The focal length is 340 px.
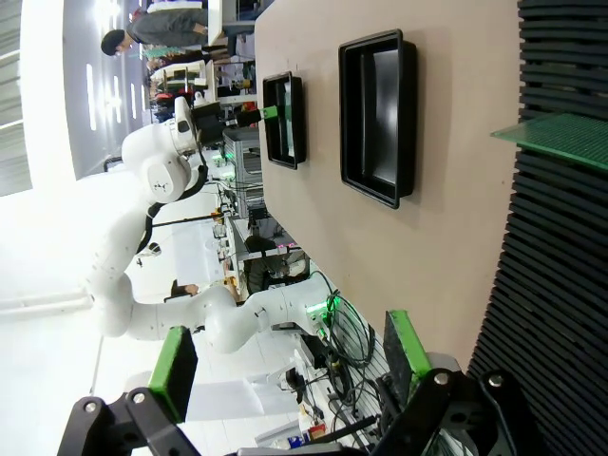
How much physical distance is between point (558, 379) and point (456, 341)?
0.148 m

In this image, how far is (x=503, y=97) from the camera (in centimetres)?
22.9

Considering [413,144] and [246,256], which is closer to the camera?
[413,144]

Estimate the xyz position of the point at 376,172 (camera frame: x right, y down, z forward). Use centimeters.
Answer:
(9.4, -8.2, 43.7)

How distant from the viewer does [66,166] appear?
331.8 cm

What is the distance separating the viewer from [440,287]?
1.155 feet

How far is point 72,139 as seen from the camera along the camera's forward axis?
3379 mm

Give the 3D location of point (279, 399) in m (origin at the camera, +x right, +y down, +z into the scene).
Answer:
(-0.088, 0.576, 1.115)

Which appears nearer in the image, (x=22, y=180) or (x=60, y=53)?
(x=60, y=53)

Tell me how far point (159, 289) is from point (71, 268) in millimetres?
2040

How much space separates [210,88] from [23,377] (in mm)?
3628

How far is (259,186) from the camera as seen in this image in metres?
2.682

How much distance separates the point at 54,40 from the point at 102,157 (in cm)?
206.1

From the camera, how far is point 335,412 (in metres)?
1.055

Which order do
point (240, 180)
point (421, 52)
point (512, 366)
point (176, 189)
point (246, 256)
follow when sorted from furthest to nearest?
1. point (246, 256)
2. point (240, 180)
3. point (176, 189)
4. point (421, 52)
5. point (512, 366)

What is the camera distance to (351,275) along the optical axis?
572mm

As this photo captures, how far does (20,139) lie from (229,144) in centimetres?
285.7

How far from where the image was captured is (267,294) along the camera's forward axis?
100.2 centimetres

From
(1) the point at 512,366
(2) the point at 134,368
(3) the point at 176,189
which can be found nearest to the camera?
(1) the point at 512,366

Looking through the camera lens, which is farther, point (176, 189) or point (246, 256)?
point (246, 256)

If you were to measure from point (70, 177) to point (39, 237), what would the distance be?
0.888 meters

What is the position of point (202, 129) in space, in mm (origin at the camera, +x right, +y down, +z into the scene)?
(-216, -225, 686)

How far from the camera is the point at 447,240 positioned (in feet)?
1.085
